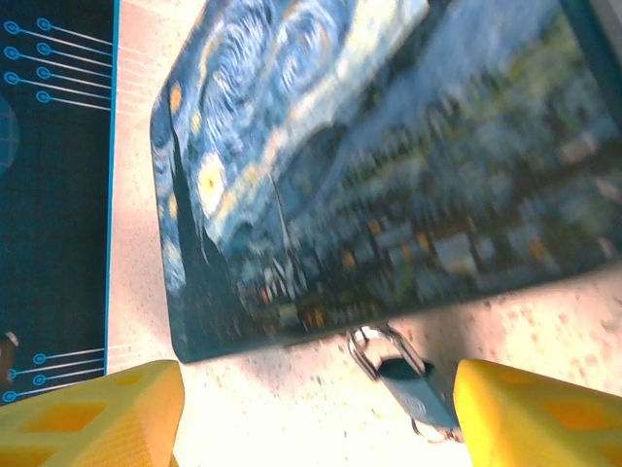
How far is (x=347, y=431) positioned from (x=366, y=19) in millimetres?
179

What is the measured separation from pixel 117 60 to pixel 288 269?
70.4cm

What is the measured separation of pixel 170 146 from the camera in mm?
170

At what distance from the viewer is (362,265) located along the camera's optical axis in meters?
0.082

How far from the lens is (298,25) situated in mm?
97

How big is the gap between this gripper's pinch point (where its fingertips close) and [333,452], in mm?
128

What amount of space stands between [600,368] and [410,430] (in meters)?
0.079

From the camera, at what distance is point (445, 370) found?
5.79 inches

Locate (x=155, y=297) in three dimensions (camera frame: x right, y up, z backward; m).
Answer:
(-0.178, -0.068, -0.429)

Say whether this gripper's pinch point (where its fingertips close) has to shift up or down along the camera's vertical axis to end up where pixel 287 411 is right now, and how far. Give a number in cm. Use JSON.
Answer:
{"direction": "down", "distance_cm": 7.0}

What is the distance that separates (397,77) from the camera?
74 mm

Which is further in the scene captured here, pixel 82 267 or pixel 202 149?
pixel 82 267

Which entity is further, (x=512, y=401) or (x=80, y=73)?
(x=80, y=73)

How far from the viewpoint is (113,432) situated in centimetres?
6.5

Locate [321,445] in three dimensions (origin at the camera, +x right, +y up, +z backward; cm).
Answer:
(0.5, -11.2, -20.3)

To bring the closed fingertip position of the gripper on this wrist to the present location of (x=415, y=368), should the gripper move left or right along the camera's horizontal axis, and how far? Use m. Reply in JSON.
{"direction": "right", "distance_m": 0.033}

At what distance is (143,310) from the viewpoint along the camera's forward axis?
46.2cm

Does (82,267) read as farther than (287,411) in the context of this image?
Yes

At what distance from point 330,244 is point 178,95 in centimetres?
11.3

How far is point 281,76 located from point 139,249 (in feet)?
1.432

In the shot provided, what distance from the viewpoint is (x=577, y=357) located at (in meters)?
0.113

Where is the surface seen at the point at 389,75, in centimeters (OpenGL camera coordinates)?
(1.5, 3.2, -7.5)

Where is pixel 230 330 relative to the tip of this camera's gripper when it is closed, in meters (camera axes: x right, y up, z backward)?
(-0.029, 0.004, -0.034)

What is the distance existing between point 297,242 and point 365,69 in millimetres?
44

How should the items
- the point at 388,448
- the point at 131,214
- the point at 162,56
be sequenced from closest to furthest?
the point at 388,448 < the point at 162,56 < the point at 131,214

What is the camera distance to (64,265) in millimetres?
640

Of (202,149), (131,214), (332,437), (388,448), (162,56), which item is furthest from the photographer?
(131,214)
